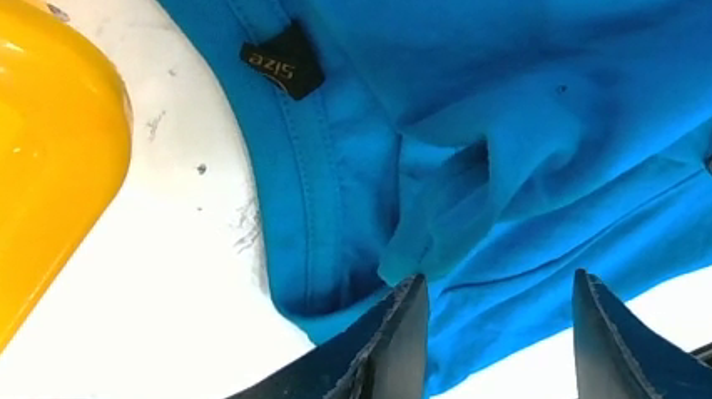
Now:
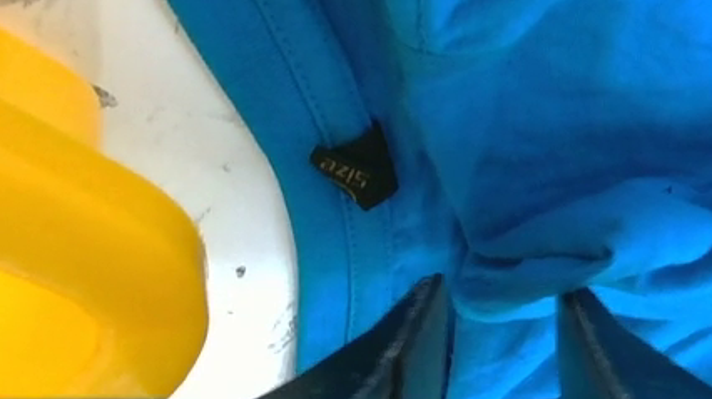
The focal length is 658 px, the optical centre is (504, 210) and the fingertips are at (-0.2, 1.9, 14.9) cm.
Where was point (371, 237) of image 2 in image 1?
[309, 128]
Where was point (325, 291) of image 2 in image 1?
[278, 183]
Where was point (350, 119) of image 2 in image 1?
[270, 17]
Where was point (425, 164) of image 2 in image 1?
[342, 56]
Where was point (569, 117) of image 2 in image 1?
[464, 2]
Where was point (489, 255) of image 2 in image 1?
[417, 141]
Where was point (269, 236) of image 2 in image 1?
[221, 135]
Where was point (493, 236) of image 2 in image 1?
[415, 116]
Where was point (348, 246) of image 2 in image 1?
[290, 138]
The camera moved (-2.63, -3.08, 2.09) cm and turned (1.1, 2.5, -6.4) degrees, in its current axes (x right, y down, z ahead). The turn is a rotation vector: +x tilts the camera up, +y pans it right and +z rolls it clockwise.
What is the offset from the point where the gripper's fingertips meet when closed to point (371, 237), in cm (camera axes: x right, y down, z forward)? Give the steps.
Same point in image 1: (309, 128)
Lens distortion: small
Corrected for the turn = (309, 128) rotated by (-1.1, -2.5, 6.4) degrees = (288, 117)
Parallax in y = 117 − 237 = -120 px
Pixels from centre = 117 − 210 = -93 px
Depth = (focal length × move down − pixels from centre × move ahead) / parallax = (658 × (-3.08) − (-93) × 2.09) / (-120) = (-2026.64 − (-194.37)) / (-120) = -1832.27 / (-120) = 15.3 cm
Right of the camera = (x − centre x) × depth / focal length = (371 − 504) × 15.3 / 658 = -3.1 cm
Down from the camera = (y − centre y) × depth / focal length = (237 − 210) × 15.3 / 658 = 0.6 cm
Offset = (right, down, depth) − fingertips = (-3.1, 0.6, 15.3) − (-0.2, 1.9, 14.9) = (-2.9, -1.3, 0.4) cm
Would closing now pinch that exact spot? maybe
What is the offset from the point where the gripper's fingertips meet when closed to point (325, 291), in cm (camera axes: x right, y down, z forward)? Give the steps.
Same point in image 1: (278, 183)
Lens distortion: small
Corrected for the turn = (278, 183) rotated by (-1.1, -2.5, 6.4) degrees = (250, 168)
Parallax in y = 168 − 291 = -123 px
Pixels from centre = 168 − 210 = -42 px
Depth = (focal length × move down − pixels from centre × move ahead) / parallax = (658 × (-3.08) − (-42) × 2.09) / (-123) = (-2026.64 − (-87.78)) / (-123) = -1938.86 / (-123) = 15.8 cm
Right of the camera = (x − centre x) × depth / focal length = (325 − 504) × 15.8 / 658 = -4.3 cm
Down from the camera = (y − centre y) × depth / focal length = (291 − 210) × 15.8 / 658 = 1.9 cm
Offset = (right, down, depth) − fingertips = (-4.3, 1.9, 15.8) − (-0.2, 1.9, 14.9) = (-4.1, 0.0, 0.9) cm
Would closing now pinch that exact spot? maybe
